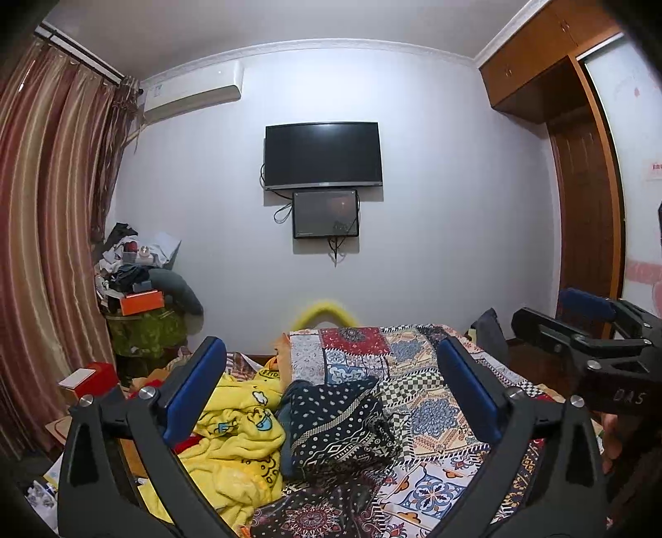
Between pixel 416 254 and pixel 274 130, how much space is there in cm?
123.3

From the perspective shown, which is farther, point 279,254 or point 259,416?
point 279,254

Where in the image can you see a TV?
(322, 155)

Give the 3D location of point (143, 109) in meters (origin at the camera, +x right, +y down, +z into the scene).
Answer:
(-1.549, -1.296, 1.333)

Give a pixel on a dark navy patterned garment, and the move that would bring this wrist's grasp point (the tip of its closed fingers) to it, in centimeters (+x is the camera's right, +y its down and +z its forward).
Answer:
[335,426], offset (0.7, 28.3, 30.2)

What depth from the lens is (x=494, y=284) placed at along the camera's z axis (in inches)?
65.27

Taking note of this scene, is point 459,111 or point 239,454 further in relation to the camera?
point 459,111

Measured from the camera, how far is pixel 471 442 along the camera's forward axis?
36.5cm

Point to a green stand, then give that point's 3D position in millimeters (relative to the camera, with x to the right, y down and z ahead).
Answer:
[141,318], at (-1069, 289, 1103)

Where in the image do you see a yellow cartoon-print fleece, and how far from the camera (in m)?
(236, 435), 0.416 m

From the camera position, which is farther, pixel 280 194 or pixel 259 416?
pixel 280 194

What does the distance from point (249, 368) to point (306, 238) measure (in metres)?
0.879

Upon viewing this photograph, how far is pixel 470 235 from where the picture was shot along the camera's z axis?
1.607m

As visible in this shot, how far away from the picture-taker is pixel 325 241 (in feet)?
5.167

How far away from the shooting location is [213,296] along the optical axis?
1.579 metres

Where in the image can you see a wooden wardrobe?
(579, 206)

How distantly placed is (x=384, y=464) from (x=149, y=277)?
1467mm

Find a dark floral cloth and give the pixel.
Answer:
[322, 509]

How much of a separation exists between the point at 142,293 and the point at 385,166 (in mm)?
1671

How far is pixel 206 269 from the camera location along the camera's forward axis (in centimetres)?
156.1

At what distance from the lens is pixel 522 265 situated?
1.658 meters

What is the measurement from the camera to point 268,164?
4.750 ft

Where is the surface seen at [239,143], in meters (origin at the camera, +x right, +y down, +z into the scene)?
(-0.628, -0.841, 1.485)
